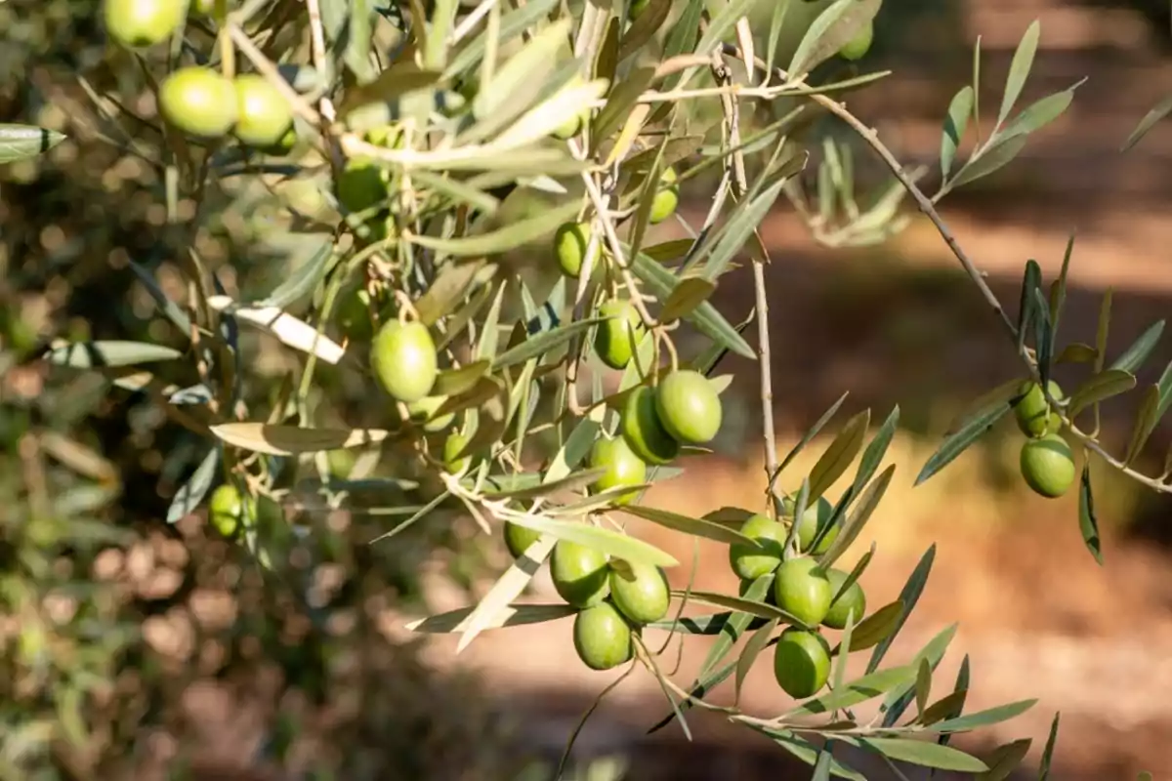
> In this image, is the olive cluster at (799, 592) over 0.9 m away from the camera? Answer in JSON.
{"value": false}
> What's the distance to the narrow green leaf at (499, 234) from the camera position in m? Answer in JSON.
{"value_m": 0.529}
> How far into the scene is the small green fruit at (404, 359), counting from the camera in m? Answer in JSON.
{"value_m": 0.520}
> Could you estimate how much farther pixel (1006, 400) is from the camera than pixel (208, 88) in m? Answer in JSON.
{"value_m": 0.192}
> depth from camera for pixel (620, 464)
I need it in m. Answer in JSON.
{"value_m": 0.585}
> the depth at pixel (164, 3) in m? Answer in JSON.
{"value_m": 0.512}
